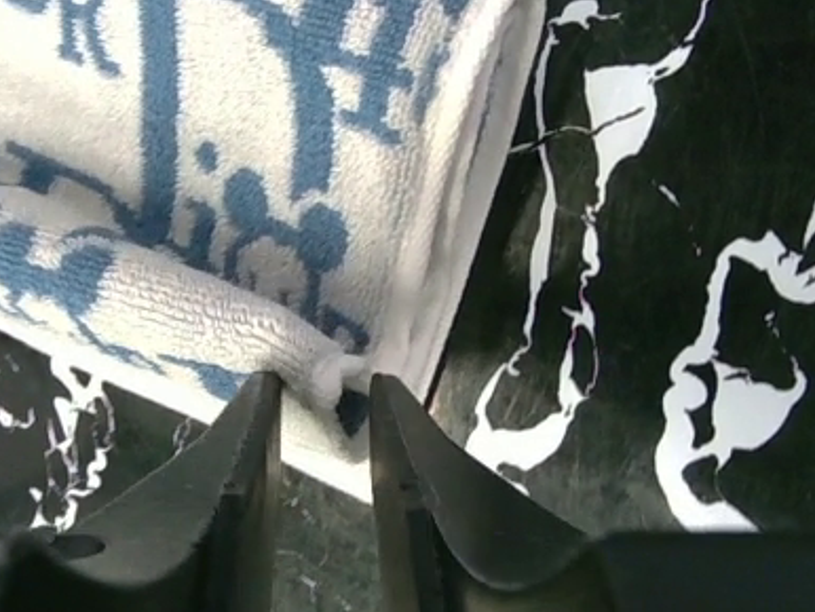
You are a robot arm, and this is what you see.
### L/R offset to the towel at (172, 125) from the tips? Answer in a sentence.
With respect to the gripper tips, the lateral displacement of the towel at (172, 125) is 3.2 centimeters left.

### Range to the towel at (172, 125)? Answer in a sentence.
The towel at (172, 125) lies at roughly 17.7 centimeters from the camera.

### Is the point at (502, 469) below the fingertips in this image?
Yes.

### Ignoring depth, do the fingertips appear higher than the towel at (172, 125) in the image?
No.

